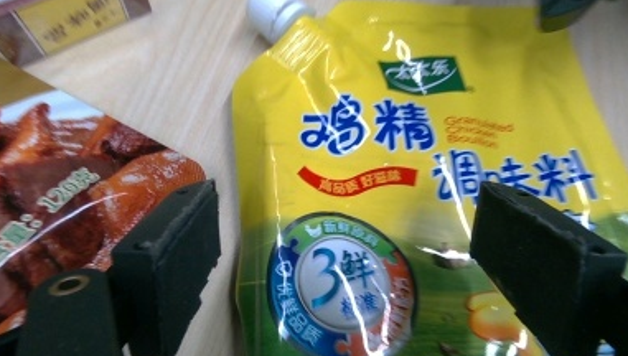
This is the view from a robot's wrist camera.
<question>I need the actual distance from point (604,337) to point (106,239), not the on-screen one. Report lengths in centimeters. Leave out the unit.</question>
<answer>12.0</answer>
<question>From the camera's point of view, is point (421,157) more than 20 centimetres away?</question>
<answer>No</answer>
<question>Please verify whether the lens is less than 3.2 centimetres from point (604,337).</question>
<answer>No</answer>
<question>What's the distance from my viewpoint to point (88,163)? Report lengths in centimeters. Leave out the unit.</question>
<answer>11.5</answer>
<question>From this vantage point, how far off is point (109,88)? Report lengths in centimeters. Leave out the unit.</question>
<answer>13.7</answer>
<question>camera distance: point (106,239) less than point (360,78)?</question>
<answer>Yes</answer>
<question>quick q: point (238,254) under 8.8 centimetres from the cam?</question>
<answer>No</answer>
